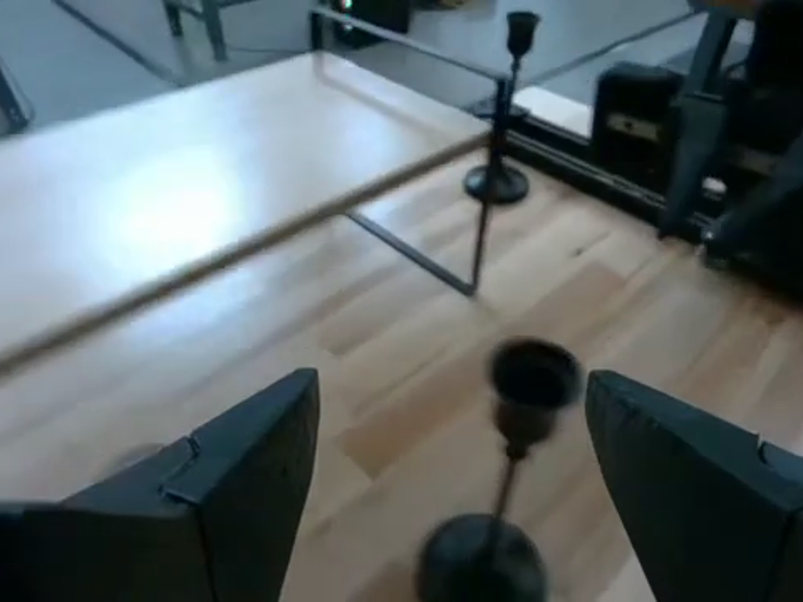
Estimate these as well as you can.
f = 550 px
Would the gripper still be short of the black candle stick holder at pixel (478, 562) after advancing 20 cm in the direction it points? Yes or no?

no

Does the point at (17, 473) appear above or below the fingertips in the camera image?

below

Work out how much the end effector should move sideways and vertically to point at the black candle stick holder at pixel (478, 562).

right 3.0 cm, down 17.3 cm

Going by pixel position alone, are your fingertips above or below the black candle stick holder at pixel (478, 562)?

above

